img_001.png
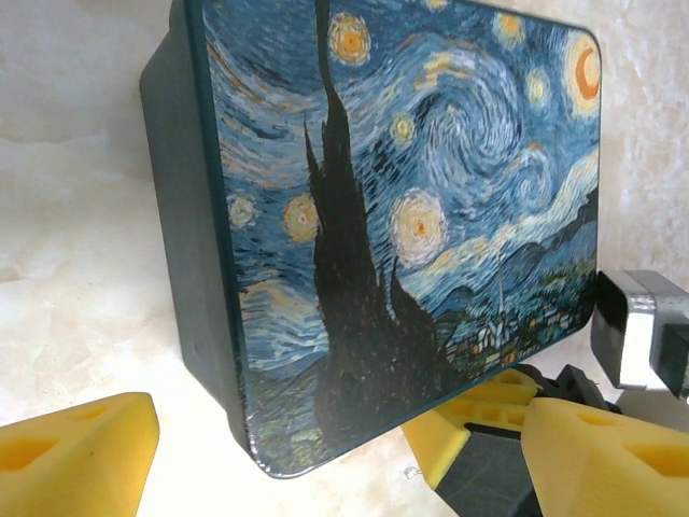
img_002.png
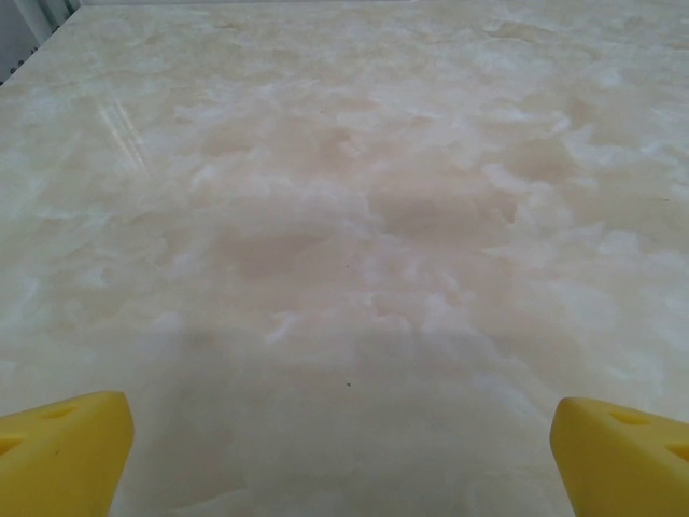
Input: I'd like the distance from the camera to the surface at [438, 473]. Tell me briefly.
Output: 13.6 cm.
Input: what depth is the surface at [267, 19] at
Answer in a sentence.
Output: I'd say 34.1 cm.
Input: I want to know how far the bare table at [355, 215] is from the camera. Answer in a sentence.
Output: Its depth is about 20.6 cm.
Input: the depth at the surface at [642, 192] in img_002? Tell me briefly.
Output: About 20.6 cm.
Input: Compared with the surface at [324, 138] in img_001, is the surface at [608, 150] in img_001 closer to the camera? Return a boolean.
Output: false
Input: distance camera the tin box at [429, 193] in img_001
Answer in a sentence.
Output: The camera is 12.8 cm from the tin box at [429, 193] in img_001.
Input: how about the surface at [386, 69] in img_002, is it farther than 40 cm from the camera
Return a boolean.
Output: false
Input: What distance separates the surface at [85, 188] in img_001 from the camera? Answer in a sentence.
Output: That's 14.3 cm.
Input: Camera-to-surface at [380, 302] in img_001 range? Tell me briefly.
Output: 12.2 cm, roughly.
